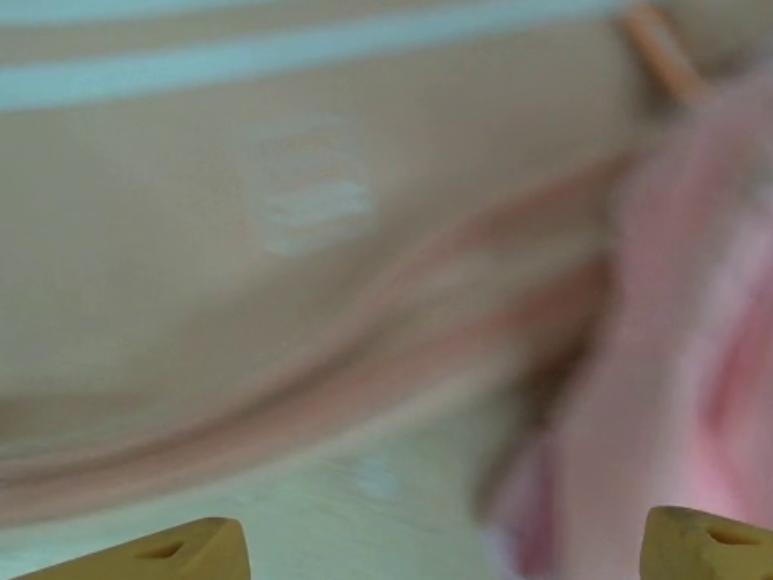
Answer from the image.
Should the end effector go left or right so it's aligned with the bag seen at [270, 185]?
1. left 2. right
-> 1.
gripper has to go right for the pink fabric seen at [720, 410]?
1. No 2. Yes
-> 2.
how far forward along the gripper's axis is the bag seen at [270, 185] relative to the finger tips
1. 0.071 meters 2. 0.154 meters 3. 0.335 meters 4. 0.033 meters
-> 1.
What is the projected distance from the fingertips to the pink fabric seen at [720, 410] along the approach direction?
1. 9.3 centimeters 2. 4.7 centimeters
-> 2.
